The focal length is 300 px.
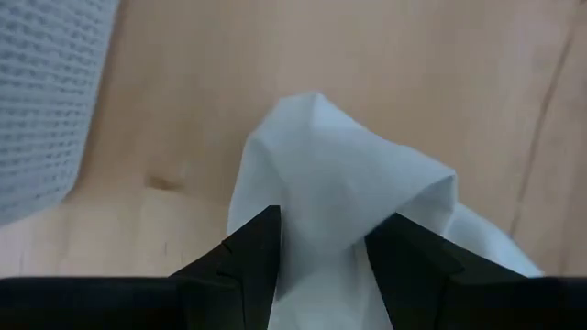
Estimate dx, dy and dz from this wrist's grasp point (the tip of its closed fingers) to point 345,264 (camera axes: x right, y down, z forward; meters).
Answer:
(0.006, 0.013, -0.012)

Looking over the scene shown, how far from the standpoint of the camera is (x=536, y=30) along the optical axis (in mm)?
108

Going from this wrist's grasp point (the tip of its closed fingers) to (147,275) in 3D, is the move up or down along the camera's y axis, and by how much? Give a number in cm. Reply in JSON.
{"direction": "down", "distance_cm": 2.4}

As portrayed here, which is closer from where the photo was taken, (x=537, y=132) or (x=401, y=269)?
(x=401, y=269)

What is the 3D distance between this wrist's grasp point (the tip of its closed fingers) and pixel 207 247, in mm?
48

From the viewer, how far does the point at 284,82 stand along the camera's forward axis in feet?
0.364

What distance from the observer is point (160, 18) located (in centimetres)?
11.0

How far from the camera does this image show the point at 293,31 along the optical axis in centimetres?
10.9

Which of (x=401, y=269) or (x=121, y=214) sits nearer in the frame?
(x=401, y=269)

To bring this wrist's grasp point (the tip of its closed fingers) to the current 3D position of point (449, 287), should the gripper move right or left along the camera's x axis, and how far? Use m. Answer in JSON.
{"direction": "right", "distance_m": 0.020}

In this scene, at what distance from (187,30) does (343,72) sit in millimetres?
60

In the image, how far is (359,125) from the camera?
0.111 meters

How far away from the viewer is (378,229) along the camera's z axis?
0.090 m

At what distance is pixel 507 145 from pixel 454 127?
0.022 metres

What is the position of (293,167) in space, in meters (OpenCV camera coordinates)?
(-0.001, 0.000, 0.101)

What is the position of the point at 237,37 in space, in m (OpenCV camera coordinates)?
(-0.022, -0.049, 0.110)

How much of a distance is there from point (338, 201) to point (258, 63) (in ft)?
0.193

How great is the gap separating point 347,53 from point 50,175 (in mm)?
115

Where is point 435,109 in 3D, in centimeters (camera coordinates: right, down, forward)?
(5.2, -2.2, 11.1)

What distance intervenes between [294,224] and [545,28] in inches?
4.53

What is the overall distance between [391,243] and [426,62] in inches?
2.72

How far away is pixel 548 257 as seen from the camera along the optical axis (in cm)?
11.5

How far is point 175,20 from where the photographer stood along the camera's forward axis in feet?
0.360

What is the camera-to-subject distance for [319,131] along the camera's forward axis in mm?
103

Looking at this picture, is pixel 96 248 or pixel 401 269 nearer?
pixel 401 269
